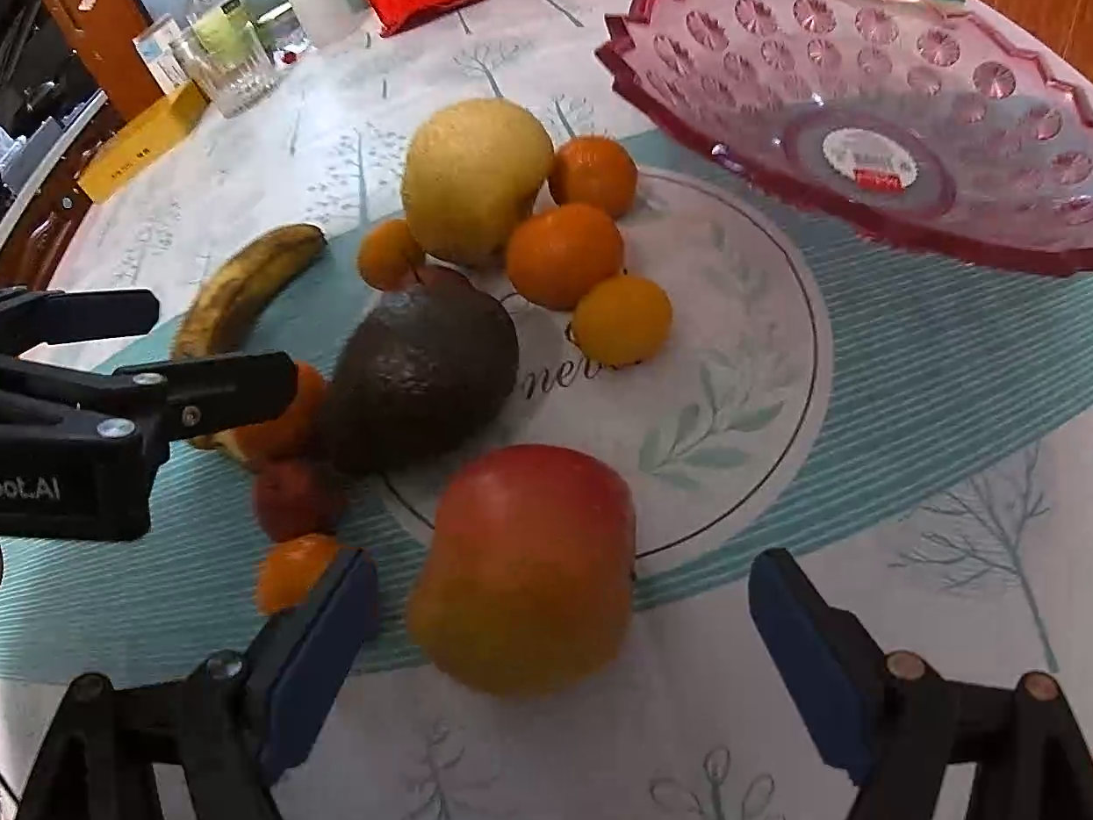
The avocado appears at a camera distance of 16.7 centimetres.
The real width of the apple near (519, 600) is roughly 5.2 centimetres.
As the crow flies, the yellow tissue box near (173, 117) to the apple near (519, 600) is 67.6 centimetres.
